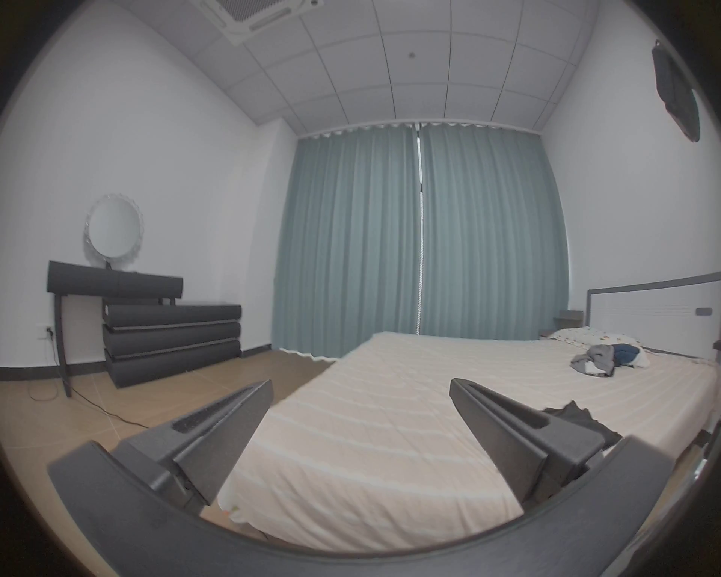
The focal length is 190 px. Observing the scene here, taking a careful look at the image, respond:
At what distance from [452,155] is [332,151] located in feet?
4.835

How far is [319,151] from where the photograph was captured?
2230 mm

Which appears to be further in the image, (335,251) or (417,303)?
(335,251)

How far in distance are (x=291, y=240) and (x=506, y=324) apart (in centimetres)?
248.2

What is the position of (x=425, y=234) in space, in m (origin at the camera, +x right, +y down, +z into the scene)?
(0.656, -0.540, 1.844)

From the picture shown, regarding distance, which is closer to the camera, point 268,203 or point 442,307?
point 442,307

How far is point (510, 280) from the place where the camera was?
161.5 cm

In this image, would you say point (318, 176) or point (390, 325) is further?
point (318, 176)

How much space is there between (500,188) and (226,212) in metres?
3.003

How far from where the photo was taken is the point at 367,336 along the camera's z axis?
1.918 meters

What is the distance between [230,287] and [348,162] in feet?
6.422

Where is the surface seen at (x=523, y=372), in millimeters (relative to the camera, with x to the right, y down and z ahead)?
(705, 359, 642)

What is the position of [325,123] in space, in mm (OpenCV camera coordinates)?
(-448, -2176, 2065)

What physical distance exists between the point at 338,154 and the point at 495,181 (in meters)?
1.883

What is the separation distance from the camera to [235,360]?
5.306 ft

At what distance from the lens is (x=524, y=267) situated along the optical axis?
5.197ft

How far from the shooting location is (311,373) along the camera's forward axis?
1.635m

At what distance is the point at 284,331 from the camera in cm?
214.8

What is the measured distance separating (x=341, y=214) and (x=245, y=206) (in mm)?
1077

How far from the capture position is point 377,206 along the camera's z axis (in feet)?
6.509

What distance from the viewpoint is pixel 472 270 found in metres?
1.716
